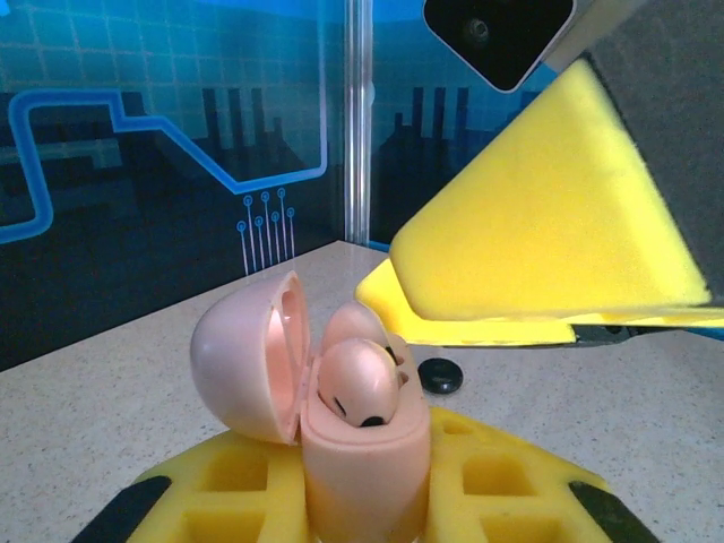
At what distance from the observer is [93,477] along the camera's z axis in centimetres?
35.7

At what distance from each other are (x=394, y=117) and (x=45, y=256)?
23.54 inches

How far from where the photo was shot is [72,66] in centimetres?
48.4

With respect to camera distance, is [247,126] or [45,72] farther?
[247,126]

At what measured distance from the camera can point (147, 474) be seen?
0.064m

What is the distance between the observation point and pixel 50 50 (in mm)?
464

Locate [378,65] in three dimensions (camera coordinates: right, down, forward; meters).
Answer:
(0.030, -0.380, 0.810)

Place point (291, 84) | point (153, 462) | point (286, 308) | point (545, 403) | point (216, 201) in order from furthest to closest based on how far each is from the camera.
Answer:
point (291, 84) > point (216, 201) > point (545, 403) > point (153, 462) > point (286, 308)

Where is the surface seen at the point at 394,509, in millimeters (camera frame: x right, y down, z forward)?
(5, 34, 63)

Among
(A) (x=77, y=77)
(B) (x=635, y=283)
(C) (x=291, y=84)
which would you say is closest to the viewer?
(B) (x=635, y=283)

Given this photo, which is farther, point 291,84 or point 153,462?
point 291,84

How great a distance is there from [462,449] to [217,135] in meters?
0.663

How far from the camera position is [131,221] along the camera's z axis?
0.574 meters

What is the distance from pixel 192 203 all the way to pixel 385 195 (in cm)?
39.0

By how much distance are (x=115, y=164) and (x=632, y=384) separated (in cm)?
65.7

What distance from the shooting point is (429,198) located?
83.2 cm

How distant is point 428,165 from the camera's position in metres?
0.812

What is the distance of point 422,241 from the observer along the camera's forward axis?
6.9 centimetres

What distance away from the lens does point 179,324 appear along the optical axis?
1.949ft

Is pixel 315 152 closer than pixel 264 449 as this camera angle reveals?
No

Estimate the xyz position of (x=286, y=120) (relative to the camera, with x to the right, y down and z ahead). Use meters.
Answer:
(-0.127, -0.255, 0.744)

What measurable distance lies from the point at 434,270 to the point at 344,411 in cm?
2.5

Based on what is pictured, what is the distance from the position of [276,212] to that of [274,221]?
0.016 meters
